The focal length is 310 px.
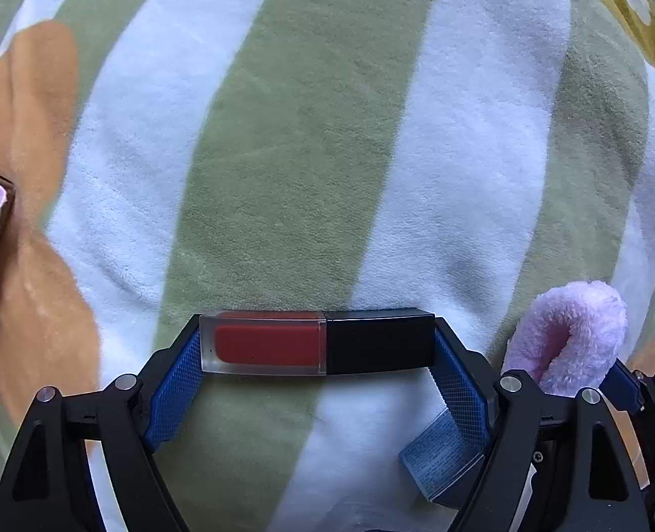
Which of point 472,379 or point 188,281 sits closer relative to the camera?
point 472,379

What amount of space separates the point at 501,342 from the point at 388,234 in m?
0.074

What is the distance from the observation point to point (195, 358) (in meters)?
0.095

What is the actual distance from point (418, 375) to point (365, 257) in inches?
2.13

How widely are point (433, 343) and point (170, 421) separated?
9.1cm

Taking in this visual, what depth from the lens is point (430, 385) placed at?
0.120 metres

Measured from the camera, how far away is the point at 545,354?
0.104 metres

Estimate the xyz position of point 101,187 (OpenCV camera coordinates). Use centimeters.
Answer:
(-10.5, -3.6, 11.3)

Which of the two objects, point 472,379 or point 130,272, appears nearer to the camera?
point 472,379

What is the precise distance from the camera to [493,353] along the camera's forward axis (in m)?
0.124

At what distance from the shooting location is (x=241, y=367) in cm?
10.0

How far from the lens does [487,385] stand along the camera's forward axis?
7.5cm

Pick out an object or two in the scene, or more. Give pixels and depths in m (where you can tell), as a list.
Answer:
- lip gloss tube [317,342]: 0.102 m
- striped blanket [299,142]
- small blue sachet [441,460]

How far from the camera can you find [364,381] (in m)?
0.119

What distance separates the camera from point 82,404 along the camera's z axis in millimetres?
63

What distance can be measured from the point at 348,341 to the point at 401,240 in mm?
46

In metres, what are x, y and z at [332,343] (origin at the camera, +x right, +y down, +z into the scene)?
(0.002, 0.026, 0.102)
